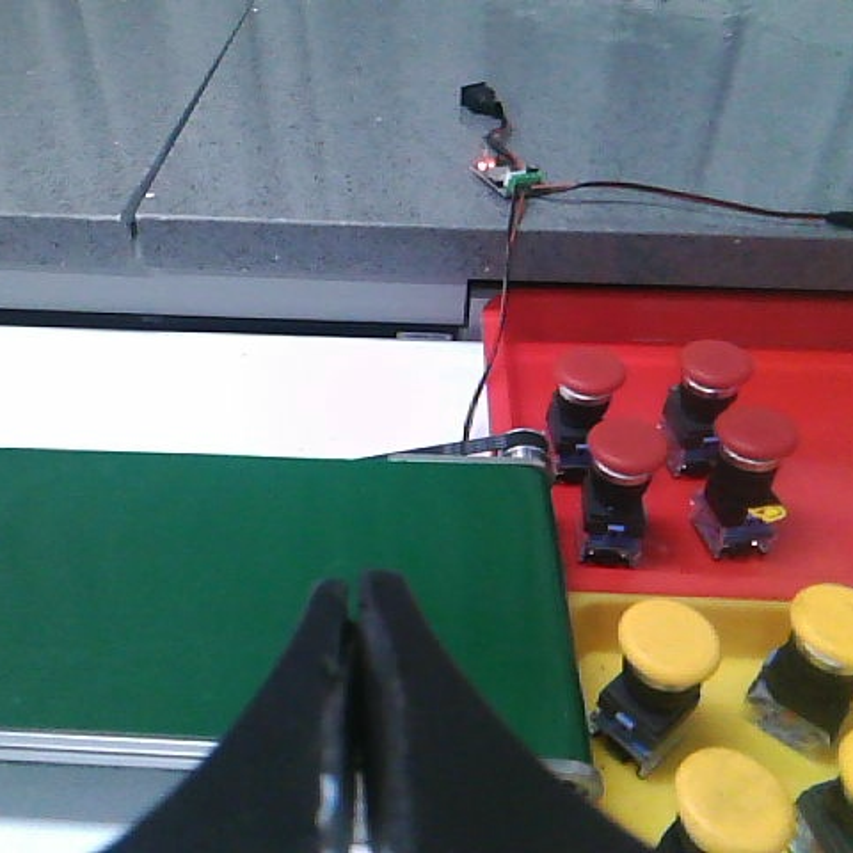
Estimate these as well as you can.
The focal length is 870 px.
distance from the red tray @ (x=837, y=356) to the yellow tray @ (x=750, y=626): 26 cm.
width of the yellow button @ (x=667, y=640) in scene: 4 cm.
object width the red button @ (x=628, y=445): 4 cm.
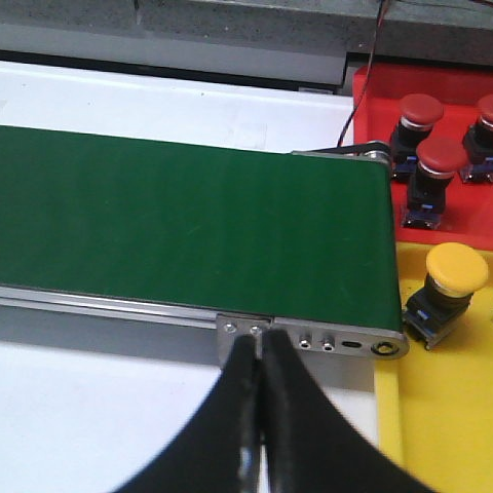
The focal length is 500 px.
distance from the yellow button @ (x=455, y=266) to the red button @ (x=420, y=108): 17 cm.
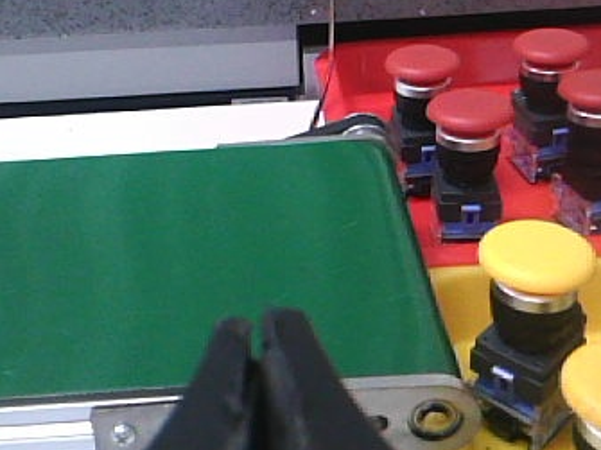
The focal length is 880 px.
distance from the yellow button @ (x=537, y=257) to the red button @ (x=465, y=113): 11 cm.
